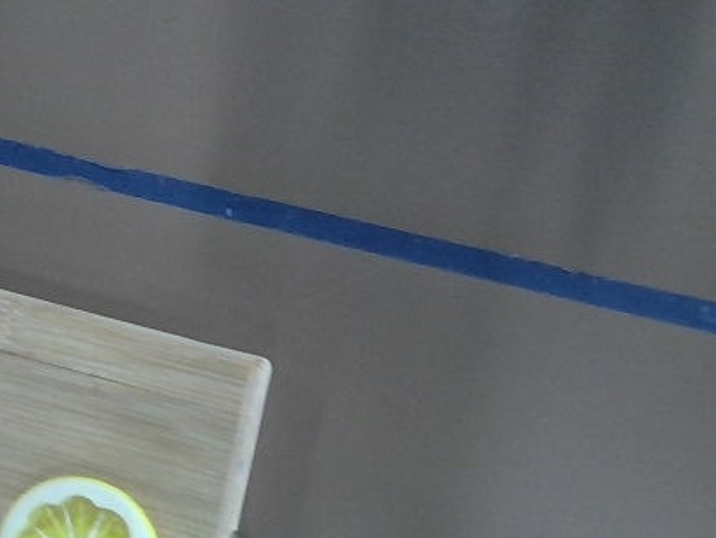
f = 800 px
The scene depth at point x=663, y=537 is 0.270 m.
The distance from the camera to point x=580, y=521 is 0.273 m.
The estimated distance from point x=196, y=25 to point x=471, y=352 is 0.150 m.
The estimated depth of point x=690, y=56 from the camera is 0.267 m.
